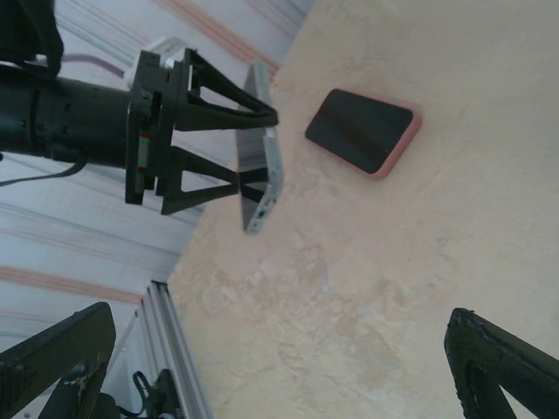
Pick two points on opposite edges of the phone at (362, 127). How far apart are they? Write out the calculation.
Real size ~ 7.1 cm
Edge pixels: (343, 160), (379, 100)
Size in the image = sqrt((379 - 343)**2 + (160 - 100)**2) = 70 px
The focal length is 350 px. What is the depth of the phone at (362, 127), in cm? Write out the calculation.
Depth = focal length * real size / size in the image = 350 * 7.1 / 70 = 35.5 cm
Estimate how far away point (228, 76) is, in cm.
61.5
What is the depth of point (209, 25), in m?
0.569
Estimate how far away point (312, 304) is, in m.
0.343
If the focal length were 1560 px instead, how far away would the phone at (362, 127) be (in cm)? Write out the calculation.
Depth = focal length * real size / size in the image = 1560 * 7.1 / 70 = 158.2 cm
